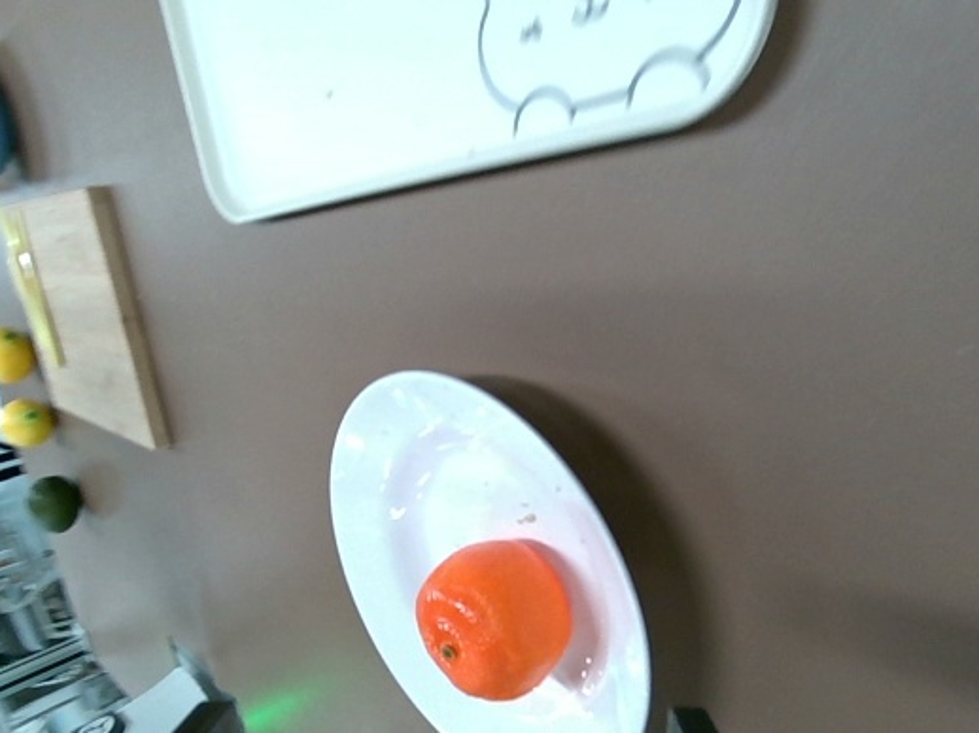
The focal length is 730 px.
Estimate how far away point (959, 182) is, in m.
0.194
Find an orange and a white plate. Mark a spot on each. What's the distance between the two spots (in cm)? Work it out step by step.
Orange: pixel (492, 609), depth ≈ 31.2 cm
White plate: pixel (437, 471), depth ≈ 38.3 cm
Offset in the image plane ≈ 6.5 cm
Depth offset = 38.3 - 31.2 = 7.1 cm
Total distance = √(offset in the image plane² + depth offset²) = √(6.5² + 7.1²) = 9.6 cm
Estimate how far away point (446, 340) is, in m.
0.364
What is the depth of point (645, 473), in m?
0.301
